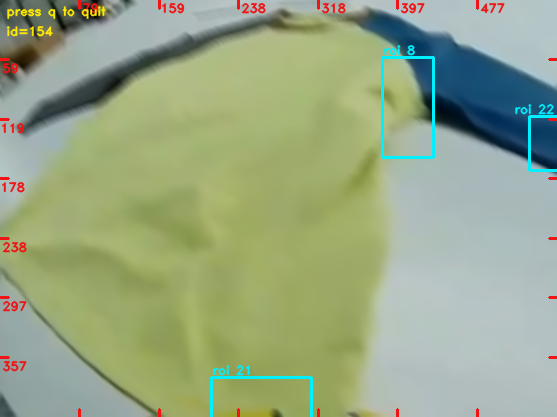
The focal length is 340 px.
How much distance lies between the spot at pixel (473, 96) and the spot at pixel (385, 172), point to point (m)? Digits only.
0.115

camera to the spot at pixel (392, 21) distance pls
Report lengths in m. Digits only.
0.331

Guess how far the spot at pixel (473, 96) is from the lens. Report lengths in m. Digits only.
0.222

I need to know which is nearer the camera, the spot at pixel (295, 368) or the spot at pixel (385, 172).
spot at pixel (295, 368)

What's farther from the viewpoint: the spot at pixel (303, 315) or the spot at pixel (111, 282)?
spot at pixel (111, 282)

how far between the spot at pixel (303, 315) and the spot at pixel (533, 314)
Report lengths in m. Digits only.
0.110

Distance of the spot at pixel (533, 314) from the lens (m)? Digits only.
0.118

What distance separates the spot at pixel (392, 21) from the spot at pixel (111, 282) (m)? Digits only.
0.376

